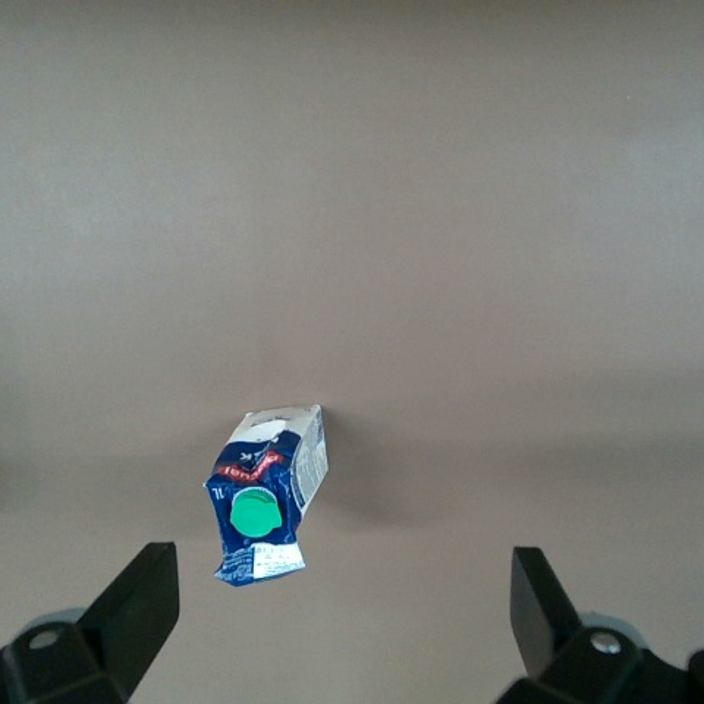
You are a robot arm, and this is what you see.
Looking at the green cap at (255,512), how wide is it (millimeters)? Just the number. 35
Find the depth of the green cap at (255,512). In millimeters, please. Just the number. 381
